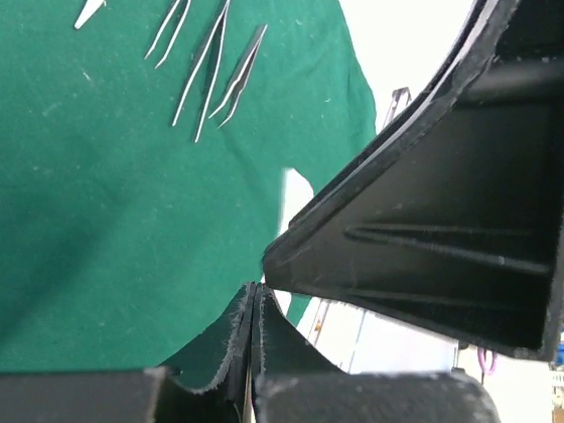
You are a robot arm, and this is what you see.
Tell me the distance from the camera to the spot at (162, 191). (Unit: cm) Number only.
24.1
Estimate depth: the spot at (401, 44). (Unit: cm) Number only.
66.4
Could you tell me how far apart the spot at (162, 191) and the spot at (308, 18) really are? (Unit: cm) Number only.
28.1
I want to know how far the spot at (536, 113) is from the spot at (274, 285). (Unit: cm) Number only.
8.5
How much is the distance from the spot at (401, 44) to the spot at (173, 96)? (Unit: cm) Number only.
53.1
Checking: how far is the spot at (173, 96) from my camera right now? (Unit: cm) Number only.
25.6
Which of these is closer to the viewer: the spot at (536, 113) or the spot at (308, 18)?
spot at (536, 113)
